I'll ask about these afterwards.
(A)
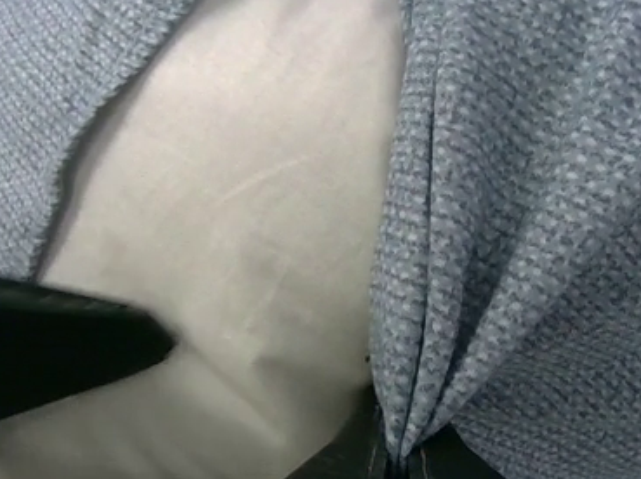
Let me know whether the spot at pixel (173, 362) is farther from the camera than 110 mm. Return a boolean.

True

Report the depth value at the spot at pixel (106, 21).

Approx. 143 mm

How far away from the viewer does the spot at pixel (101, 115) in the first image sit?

Approx. 145 mm

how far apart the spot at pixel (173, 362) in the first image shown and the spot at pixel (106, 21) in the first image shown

Approx. 68 mm

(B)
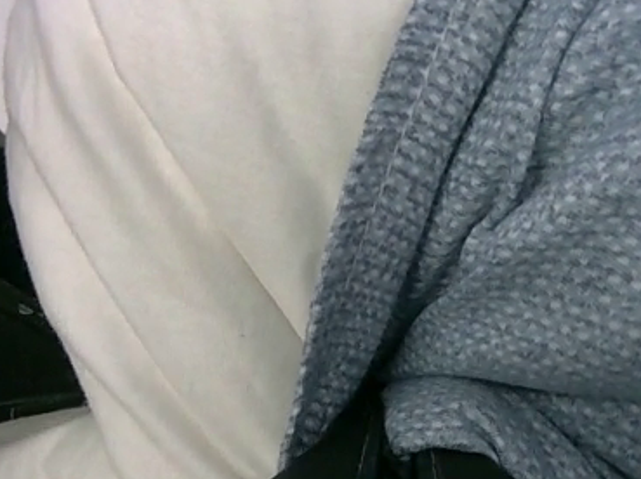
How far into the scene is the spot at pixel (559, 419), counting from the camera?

Approx. 109 mm

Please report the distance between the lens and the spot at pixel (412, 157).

Approx. 115 mm

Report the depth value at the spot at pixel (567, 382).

Approx. 104 mm

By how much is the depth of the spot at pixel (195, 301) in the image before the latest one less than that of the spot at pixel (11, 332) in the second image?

40 mm

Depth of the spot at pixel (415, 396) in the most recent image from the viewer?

Approx. 117 mm

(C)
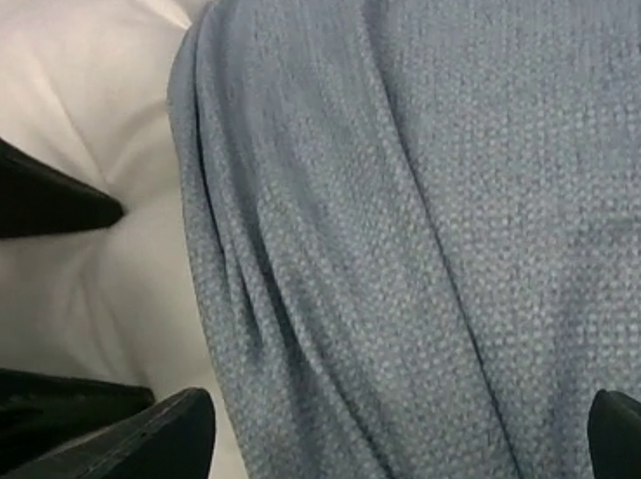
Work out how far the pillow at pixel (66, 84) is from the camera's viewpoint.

Approx. 291 mm

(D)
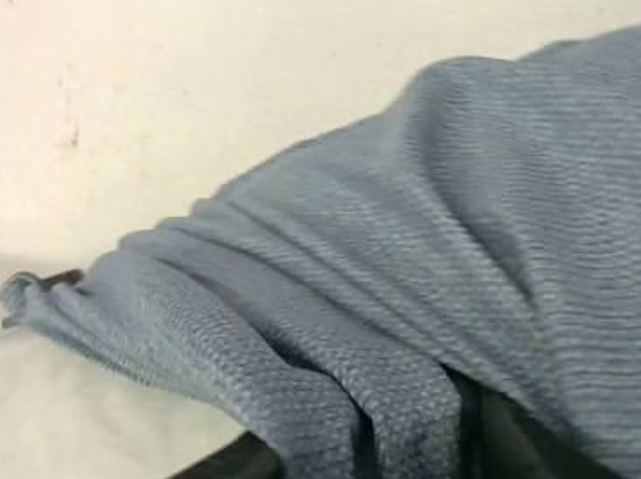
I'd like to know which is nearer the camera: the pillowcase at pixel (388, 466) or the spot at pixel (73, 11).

The pillowcase at pixel (388, 466)

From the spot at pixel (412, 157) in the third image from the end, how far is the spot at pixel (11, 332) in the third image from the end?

Approx. 114 mm

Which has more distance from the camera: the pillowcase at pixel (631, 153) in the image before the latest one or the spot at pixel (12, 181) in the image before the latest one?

The spot at pixel (12, 181) in the image before the latest one

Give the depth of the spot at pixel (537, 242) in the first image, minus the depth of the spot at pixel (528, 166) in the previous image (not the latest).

-79 mm

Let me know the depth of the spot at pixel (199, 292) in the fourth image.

Approx. 158 mm

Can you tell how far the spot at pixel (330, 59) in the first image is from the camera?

Approx. 125 mm

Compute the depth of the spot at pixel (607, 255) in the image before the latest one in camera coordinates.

Approx. 162 mm

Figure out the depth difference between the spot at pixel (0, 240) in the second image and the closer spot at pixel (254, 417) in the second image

Approx. 93 mm

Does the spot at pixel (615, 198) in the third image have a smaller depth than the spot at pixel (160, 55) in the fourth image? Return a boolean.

True

